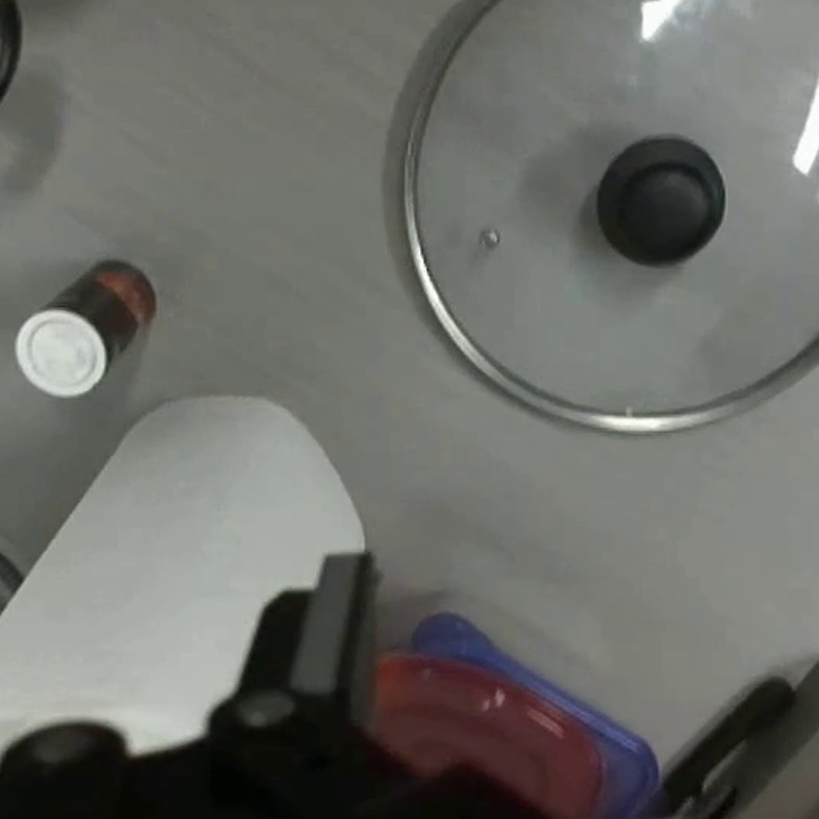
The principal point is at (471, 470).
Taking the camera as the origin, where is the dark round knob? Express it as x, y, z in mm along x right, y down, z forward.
(87, -127, 520)
